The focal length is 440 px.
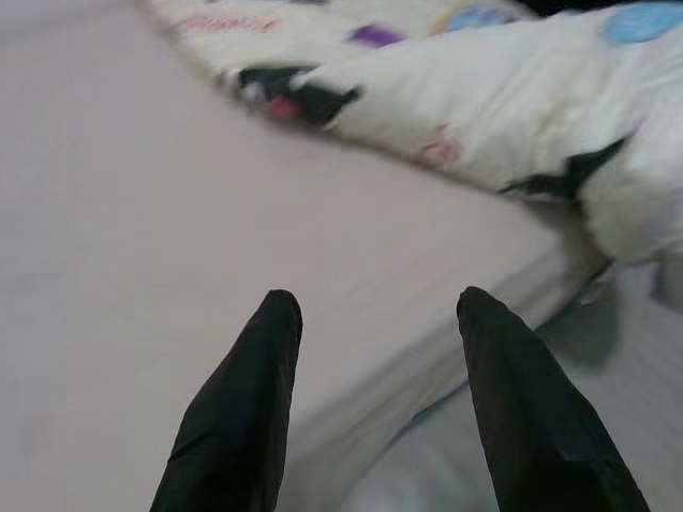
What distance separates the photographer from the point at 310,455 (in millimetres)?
396

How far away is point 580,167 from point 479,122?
0.114m

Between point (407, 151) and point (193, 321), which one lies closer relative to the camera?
point (193, 321)

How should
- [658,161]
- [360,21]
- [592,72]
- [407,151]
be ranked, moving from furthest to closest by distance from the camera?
[360,21]
[407,151]
[592,72]
[658,161]

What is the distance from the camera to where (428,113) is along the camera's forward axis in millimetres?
480

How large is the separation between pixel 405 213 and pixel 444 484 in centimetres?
54.2

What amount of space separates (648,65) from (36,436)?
0.625 m

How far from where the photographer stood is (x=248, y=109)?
0.602m

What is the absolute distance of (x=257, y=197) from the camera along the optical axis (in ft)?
1.672

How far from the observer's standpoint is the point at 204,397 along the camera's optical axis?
68 millimetres

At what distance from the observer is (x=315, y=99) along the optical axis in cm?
51.1

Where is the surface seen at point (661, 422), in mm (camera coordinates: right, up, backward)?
(599, -313, -817)

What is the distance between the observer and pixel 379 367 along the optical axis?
1.323 ft

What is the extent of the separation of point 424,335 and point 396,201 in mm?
163

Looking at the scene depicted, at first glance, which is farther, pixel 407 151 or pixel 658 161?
pixel 407 151

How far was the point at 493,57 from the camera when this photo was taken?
476 mm

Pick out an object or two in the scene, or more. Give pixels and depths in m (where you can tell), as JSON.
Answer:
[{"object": "bed sheet", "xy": [136, 214]}, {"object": "blanket", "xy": [470, 118], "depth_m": 0.472}]

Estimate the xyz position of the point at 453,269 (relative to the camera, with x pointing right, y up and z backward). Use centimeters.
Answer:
(11.6, -1.4, -45.8)
